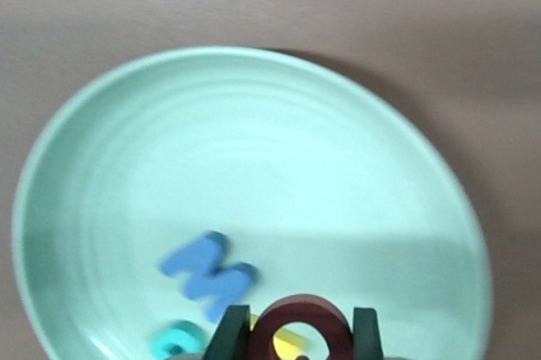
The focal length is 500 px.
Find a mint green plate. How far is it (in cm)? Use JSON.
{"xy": [255, 145], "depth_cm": 20.9}
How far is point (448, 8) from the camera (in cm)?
18.8
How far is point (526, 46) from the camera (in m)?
0.187
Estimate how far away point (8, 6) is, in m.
0.213
